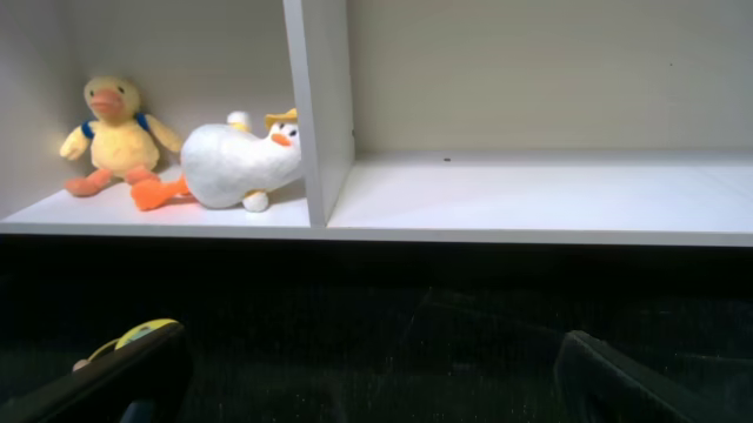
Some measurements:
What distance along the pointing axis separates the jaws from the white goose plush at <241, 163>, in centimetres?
23.4 cm
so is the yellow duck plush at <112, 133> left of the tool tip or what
yes
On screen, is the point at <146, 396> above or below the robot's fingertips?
below
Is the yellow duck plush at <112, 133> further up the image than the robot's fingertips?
yes
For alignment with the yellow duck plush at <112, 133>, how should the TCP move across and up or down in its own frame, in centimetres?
27.7 cm left, 3.9 cm down
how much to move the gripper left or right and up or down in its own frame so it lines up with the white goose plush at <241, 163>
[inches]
4.6 in left, 1.7 in down
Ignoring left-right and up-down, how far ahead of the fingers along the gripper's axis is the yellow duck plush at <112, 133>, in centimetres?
31.0 cm
